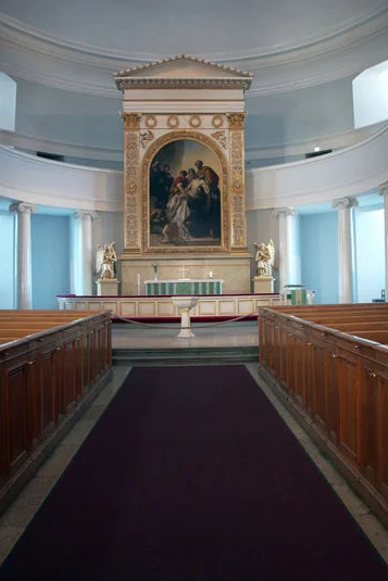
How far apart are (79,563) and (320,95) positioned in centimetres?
1834

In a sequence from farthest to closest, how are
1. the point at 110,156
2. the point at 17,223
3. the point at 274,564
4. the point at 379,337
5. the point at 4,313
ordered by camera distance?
1. the point at 110,156
2. the point at 17,223
3. the point at 4,313
4. the point at 379,337
5. the point at 274,564

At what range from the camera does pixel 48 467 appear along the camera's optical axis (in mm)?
3414

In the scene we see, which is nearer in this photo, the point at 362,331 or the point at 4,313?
the point at 362,331

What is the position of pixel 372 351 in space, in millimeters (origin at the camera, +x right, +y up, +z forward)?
(1004, -343, 2807)

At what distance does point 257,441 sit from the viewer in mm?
3848

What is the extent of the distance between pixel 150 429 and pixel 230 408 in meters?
0.96

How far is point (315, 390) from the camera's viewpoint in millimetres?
3981

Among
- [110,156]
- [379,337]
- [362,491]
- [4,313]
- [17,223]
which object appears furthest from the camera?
[110,156]

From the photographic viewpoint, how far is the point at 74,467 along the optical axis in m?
3.39

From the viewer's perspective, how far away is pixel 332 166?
52.3ft

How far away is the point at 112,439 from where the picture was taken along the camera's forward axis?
3953 millimetres

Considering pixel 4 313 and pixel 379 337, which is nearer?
pixel 379 337

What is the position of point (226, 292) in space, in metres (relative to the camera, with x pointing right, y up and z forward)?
(1.04, -0.07, 15.91)

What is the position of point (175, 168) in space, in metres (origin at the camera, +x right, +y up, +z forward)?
(-0.61, 4.02, 16.38)

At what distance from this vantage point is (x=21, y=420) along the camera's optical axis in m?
3.20

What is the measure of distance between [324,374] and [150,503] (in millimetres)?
1634

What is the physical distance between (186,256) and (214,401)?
11.1 m

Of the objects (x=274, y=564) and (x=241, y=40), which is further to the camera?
(x=241, y=40)

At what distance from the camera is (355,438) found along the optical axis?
118 inches

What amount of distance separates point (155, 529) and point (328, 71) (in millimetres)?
17853

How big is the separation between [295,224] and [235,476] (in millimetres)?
15466

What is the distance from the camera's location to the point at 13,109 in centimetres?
1691
